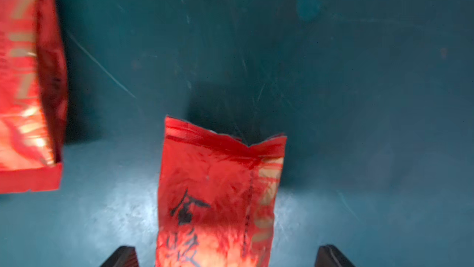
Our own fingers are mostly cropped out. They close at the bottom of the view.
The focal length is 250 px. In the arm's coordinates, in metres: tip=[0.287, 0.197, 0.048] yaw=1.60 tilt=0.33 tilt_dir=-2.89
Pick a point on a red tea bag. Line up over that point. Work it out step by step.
Red tea bag: at (218, 180)
Spot straight below the gripper: (224, 238)
Gap right in the picture ~ -0.002 m
Gap up in the picture ~ 0.024 m
Picture right, in the arm's axes = (cos(yaw), sin(yaw)) = (cos(1.60), sin(1.60)) = (-0.029, 1.000)
Picture up, in the arm's axes = (-sin(yaw), cos(yaw)) = (-1.000, -0.029)
Move = gap right * picture right + gap up * picture up = -0.002 * (-0.029, 1.000) + 0.024 * (-1.000, -0.029) = (-0.024, -0.003) m
Goal = tip + move = (0.287, 0.197) + (-0.024, -0.003) = (0.263, 0.194) m
Length of the move = sqrt((-0.024)**2 + (-0.003)**2) = 0.024 m
Lined up to begin with (within 0.02 m)? 0.024 >= 0.02, so no
